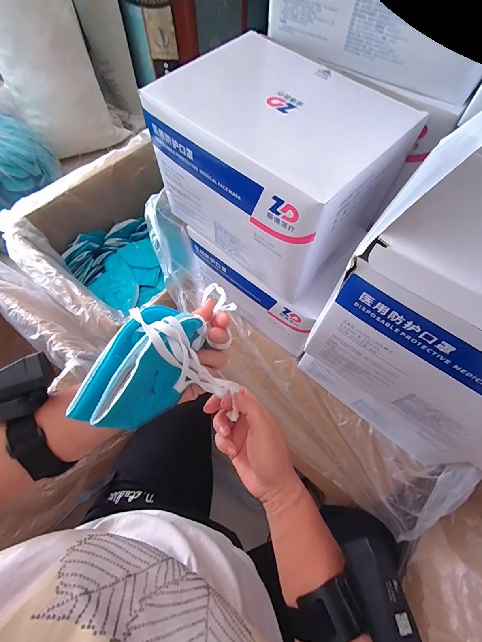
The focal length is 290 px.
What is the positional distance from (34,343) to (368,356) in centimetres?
60.4

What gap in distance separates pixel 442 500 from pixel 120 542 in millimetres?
461

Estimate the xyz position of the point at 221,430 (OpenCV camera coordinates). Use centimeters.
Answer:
(-2.2, 12.4, 32.7)

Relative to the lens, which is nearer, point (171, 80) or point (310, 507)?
point (310, 507)

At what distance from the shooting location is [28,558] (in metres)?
0.19

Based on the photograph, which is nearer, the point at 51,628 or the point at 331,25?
the point at 51,628

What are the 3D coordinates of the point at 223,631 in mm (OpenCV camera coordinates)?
(-13, 228, 213)

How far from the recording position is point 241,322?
0.58m

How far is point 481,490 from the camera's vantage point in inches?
20.82

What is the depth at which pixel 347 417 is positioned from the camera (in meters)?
0.51

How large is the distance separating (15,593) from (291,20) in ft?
1.95

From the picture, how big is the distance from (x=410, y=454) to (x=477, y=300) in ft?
1.35

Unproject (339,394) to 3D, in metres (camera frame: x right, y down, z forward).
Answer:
(0.171, 0.127, 0.504)

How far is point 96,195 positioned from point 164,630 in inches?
34.79

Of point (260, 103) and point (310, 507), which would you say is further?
point (260, 103)

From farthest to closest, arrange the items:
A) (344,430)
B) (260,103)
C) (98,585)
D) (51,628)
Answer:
(344,430) > (260,103) > (98,585) > (51,628)

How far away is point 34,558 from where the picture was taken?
0.19 m

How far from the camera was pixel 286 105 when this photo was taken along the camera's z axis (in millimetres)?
324

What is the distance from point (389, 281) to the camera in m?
0.20

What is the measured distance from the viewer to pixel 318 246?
318 millimetres

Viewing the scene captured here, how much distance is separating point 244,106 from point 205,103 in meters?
0.04

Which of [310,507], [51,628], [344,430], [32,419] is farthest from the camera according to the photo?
[344,430]

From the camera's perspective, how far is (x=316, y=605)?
0.24 metres
